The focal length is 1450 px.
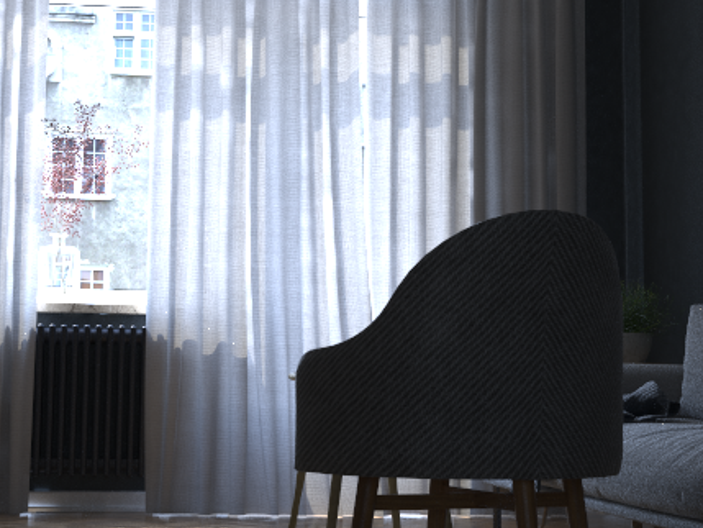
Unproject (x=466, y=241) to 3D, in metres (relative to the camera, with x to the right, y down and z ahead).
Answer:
(0.19, -0.04, 2.47)

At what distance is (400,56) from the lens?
19.8 feet

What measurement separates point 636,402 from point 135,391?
7.89 ft

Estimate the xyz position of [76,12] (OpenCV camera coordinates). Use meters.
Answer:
(-1.20, -1.10, 6.25)

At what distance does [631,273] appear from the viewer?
20.6ft

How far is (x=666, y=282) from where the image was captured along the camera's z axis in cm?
591

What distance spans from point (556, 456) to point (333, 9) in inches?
149

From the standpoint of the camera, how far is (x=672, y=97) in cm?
587

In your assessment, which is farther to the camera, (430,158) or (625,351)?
(430,158)

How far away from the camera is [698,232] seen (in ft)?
18.4

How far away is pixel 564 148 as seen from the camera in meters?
6.12

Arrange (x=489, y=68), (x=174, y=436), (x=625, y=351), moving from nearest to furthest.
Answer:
1. (x=625, y=351)
2. (x=174, y=436)
3. (x=489, y=68)

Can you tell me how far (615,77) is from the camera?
6.41 m

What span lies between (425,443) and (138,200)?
394 centimetres

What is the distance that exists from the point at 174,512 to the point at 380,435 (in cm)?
342

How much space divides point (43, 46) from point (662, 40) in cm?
253

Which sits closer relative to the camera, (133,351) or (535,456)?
(535,456)

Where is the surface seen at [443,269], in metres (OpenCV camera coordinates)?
(0.15, 0.01, 2.47)

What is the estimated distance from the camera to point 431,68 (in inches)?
238

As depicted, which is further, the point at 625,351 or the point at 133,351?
the point at 133,351

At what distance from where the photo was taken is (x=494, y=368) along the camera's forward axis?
8.12 feet

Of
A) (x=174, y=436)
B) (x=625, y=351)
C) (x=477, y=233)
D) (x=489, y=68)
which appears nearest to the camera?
(x=477, y=233)

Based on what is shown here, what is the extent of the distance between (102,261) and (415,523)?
5.75ft
